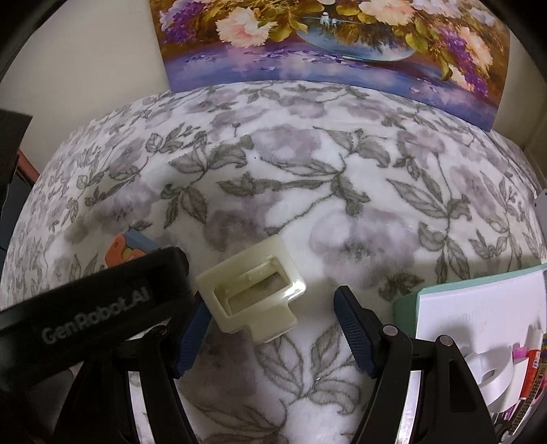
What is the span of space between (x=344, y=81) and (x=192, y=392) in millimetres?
380

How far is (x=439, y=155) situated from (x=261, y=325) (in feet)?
0.772

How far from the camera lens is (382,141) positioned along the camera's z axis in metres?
0.171

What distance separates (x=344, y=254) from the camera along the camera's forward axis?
0.423 feet

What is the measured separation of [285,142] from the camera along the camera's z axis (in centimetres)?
17.1

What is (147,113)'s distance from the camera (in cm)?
26.2

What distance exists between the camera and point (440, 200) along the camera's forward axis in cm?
13.8

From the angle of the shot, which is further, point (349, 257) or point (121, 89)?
point (121, 89)

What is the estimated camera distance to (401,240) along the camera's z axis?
12.7 cm

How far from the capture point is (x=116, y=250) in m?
0.126

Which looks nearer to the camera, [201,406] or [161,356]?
[161,356]

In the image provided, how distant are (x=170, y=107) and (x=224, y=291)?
0.988 feet

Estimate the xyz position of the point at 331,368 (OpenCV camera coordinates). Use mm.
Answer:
(34, 78, 101)

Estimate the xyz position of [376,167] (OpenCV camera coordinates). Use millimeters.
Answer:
(89, -57, 158)

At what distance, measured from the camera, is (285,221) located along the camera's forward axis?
14.3cm

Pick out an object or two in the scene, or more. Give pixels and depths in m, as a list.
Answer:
- teal-edged white tray (407, 307): 0.091 m
- cream plastic block (253, 290): 0.125 m

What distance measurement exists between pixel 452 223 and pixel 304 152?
143 mm

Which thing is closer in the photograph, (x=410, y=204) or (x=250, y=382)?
(x=250, y=382)
